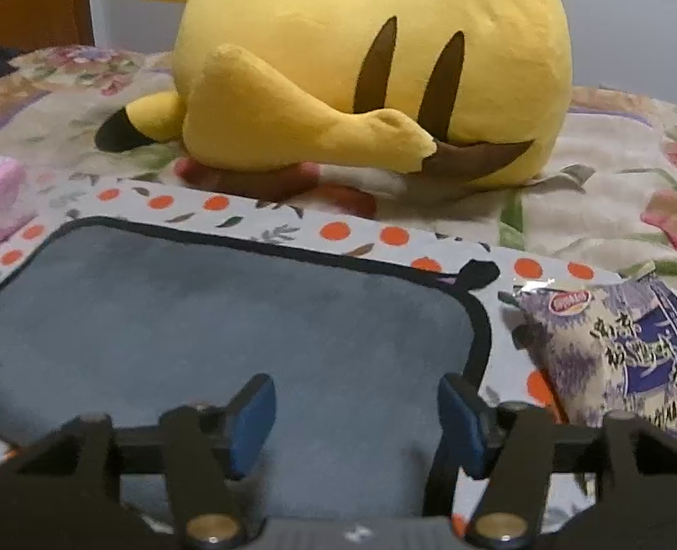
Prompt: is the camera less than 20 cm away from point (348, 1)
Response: no

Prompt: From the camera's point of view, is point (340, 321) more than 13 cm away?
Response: yes

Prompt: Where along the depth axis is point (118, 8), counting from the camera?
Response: Point (118, 8) sits about 153.1 cm away.

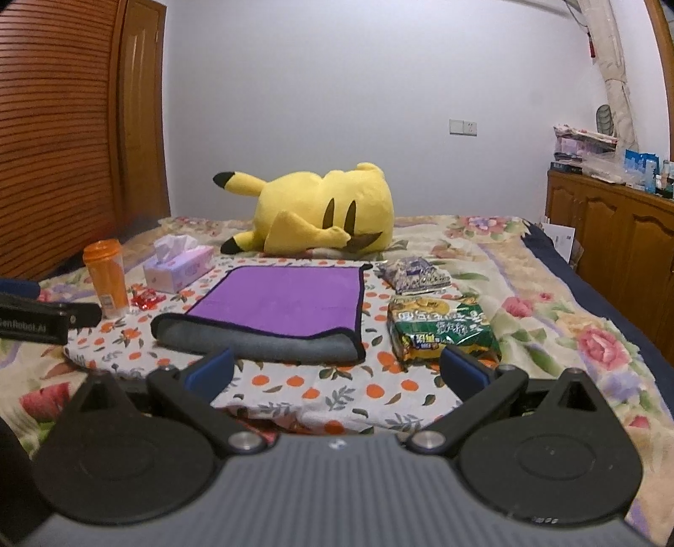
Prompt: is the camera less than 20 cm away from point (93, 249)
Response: no

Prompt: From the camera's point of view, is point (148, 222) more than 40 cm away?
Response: yes

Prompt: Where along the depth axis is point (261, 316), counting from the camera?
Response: Point (261, 316) sits about 49.6 cm away.

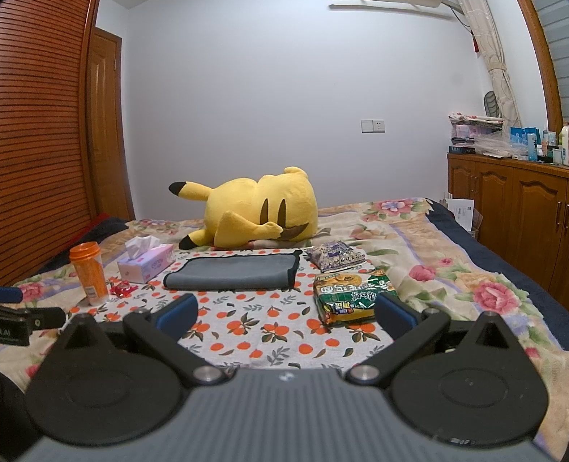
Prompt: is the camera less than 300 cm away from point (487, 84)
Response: yes

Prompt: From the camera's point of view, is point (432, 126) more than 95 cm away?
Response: yes

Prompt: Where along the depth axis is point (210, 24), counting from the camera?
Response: Point (210, 24) sits about 161.0 cm away.

